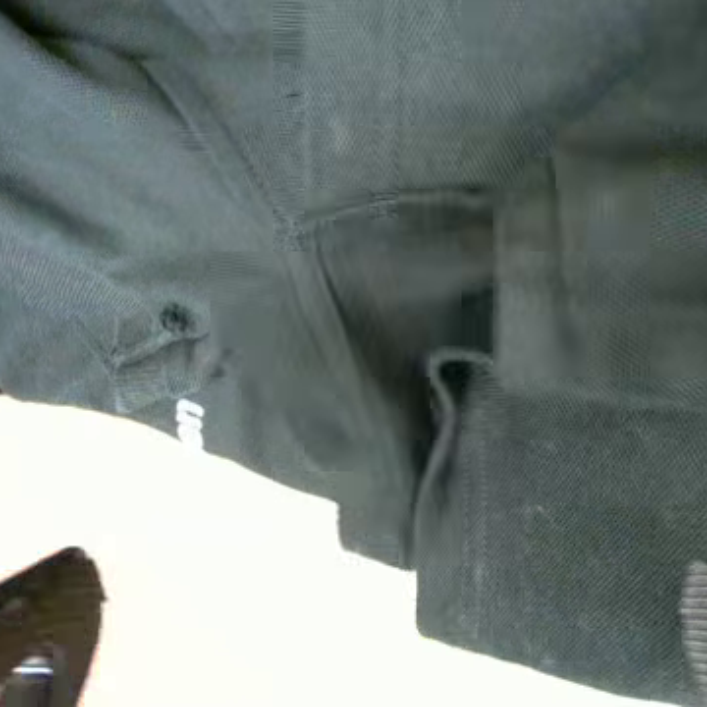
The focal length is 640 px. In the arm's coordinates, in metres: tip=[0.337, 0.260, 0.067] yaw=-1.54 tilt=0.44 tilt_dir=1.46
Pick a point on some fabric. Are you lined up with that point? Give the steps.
Fabric: at (222, 167)
Spot straight below the gripper: (506, 415)
Error right in the picture ≈ -0.066 m
Error up in the picture ≈ 0.053 m
Picture right, in the arm's axes = (cos(yaw), sin(yaw)) = (cos(-1.54), sin(-1.54)) = (0.031, -1.000)
Picture up, in the arm's axes = (-sin(yaw), cos(yaw)) = (1.000, 0.031)
Move = error right × picture right + error up × picture up = -0.066 × (0.031, -1.000) + 0.053 × (1.000, 0.031) = (0.051, 0.068) m
New position = tip + move = (0.337, 0.260) + (0.051, 0.068) = (0.388, 0.328) m
Length of the move = √(0.051² + 0.068²) = 0.085 m
Lined up (within 0.02 m)? 0.085 ≥ 0.02, so no
